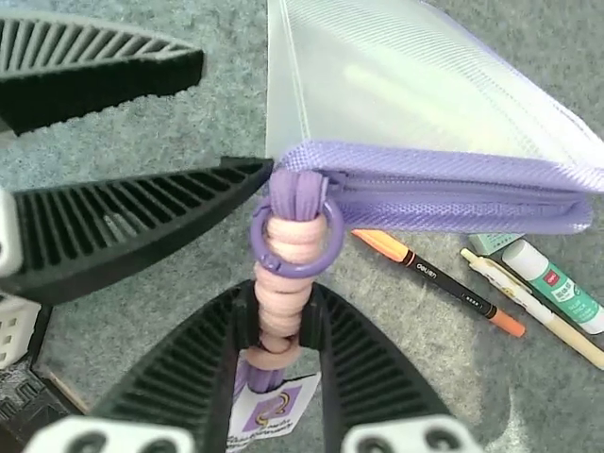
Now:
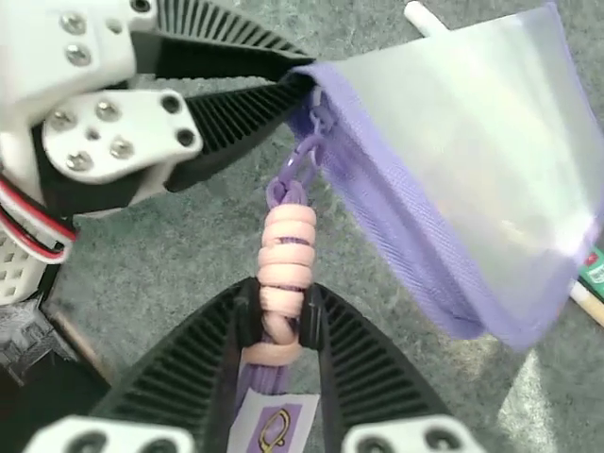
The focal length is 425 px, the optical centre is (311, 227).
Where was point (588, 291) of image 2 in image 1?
[552, 313]
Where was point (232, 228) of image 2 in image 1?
[207, 278]
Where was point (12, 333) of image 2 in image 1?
[8, 393]
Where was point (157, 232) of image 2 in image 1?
[136, 288]
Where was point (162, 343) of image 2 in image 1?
on the gripper
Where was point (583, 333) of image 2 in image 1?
[552, 352]
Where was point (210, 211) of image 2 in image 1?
[185, 264]
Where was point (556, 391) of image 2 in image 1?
[529, 409]
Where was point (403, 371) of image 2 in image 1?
on the gripper
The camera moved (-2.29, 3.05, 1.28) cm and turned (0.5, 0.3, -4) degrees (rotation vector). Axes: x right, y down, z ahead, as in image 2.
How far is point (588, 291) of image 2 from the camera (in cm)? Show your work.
Same point in image 1: (552, 313)
Lens distortion: small
Corrected for the turn = (552, 313) rotated by (-0.5, -0.3, 4) degrees = (543, 333)
Shift in x = 543 - 588 = -45 px
Pixels from centre = 543 - 311 = 232 px
Depth = (focal length · move right - pixels from centre · move ahead) / shift = (425 · (-2.29) - 232 · 1.28) / (-45) = (-973.25 - 296.96) / (-45) = -1270.21 / (-45) = 28.2 cm
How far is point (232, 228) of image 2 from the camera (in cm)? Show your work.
Same point in image 1: (207, 278)
Lens distortion: small
Corrected for the turn = (207, 278) rotated by (-0.5, -0.3, 4) degrees = (201, 274)
Shift in y = 274 - 228 = 46 px
Pixels from centre = 274 - 227 = 47 px
Depth = (focal length · move down - pixels from centre · move ahead) / shift = (425 · 3.05 - 47 · 1.28) / 46 = (1296.25 - 60.16) / 46 = 1236.09 / 46 = 26.9 cm
